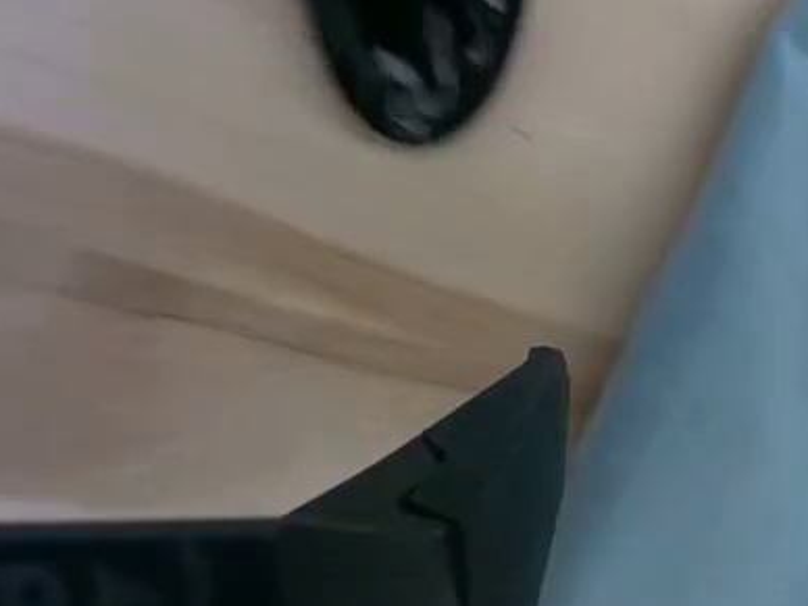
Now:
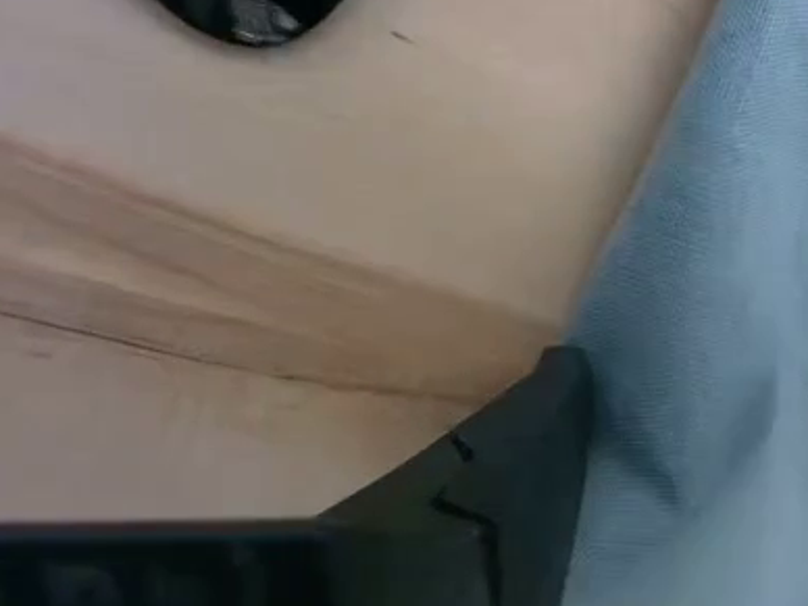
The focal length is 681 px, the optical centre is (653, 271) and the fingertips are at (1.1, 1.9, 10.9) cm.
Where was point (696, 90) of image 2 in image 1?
[726, 159]
